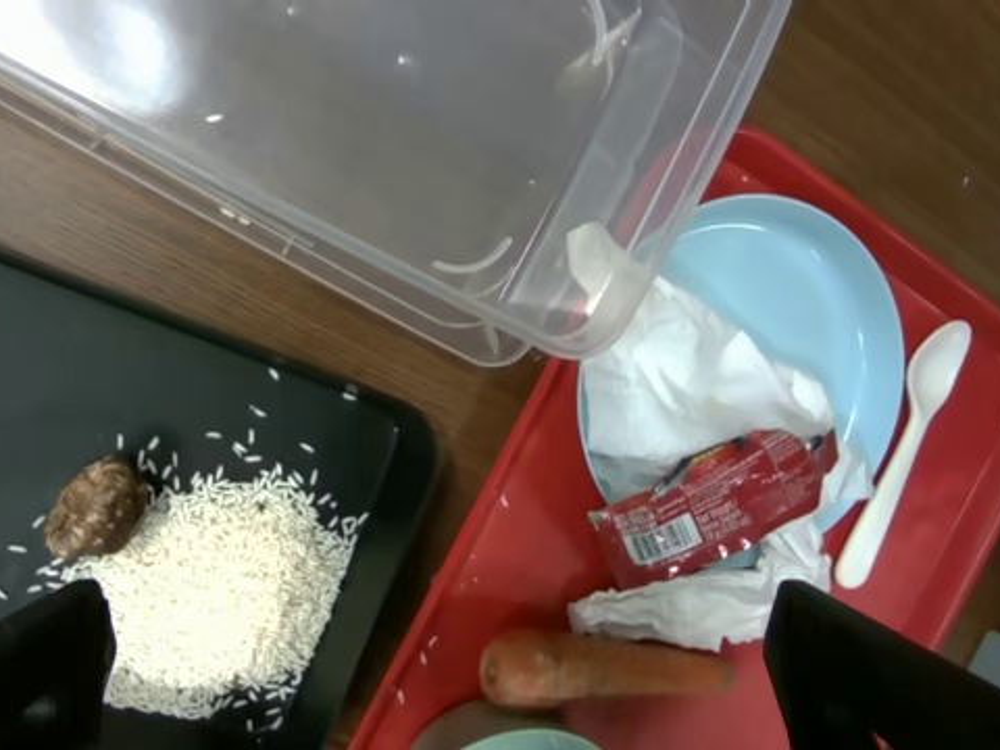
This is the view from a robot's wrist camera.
> Nudge the carrot at (542, 667) a little rightward in the picture: are the red wrapper at (742, 488) and the carrot at (542, 667) then further apart or closer together?
A: further apart B: closer together
B: closer together
> Picture this frame reflected across its vertical center line. On which side of the red wrapper at (742, 488), left or right, does the carrot at (542, 667) land?
A: right B: left
A: right
